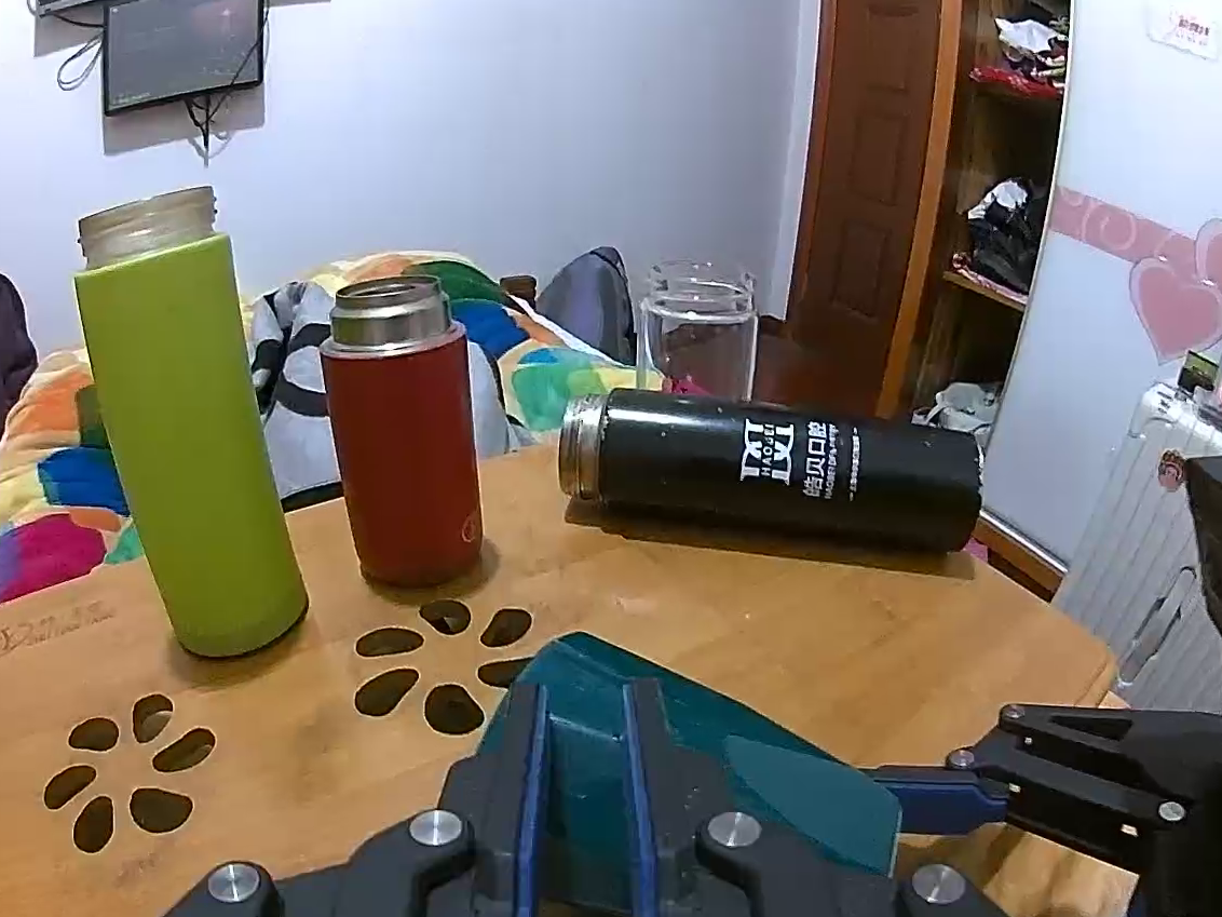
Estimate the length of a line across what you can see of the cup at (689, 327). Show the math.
True size ≈ 6.6 cm
Endpoints: (636, 323), (757, 334)
Apparent size = sqrt((757 - 636)^2 + (334 - 323)^2) = 121 px
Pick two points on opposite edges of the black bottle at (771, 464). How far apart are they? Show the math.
True size ≈ 5.9 cm
Endpoints: (762, 530), (779, 408)
Apparent size = sqrt((779 - 762)^2 + (530 - 408)^2) = 123 px
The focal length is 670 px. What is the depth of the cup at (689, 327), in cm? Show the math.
Distance = focal length * true size / apparent size = 670 * 6.6 / 121 = 36.5 cm
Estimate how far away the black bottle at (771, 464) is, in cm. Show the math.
Distance = focal length * true size / apparent size = 670 * 5.9 / 123 = 32.1 cm
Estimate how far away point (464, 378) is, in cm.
26.5
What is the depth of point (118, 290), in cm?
16.4
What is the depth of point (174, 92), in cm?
105.4
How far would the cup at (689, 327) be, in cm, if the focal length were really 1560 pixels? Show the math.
Distance = focal length * true size / apparent size = 1560 * 6.6 / 121 = 85.1 cm
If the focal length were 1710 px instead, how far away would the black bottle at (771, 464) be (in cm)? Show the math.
Distance = focal length * true size / apparent size = 1710 * 5.9 / 123 = 82.0 cm
